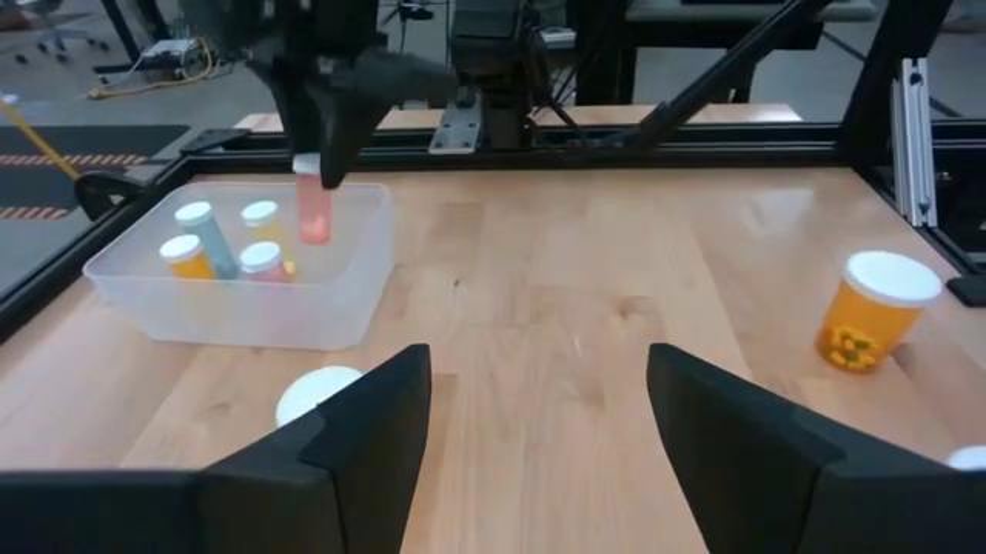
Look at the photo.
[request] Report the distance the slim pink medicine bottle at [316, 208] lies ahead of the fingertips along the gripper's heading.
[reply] The slim pink medicine bottle at [316, 208] is 0.243 metres ahead.
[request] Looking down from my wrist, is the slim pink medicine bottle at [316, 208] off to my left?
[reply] Yes
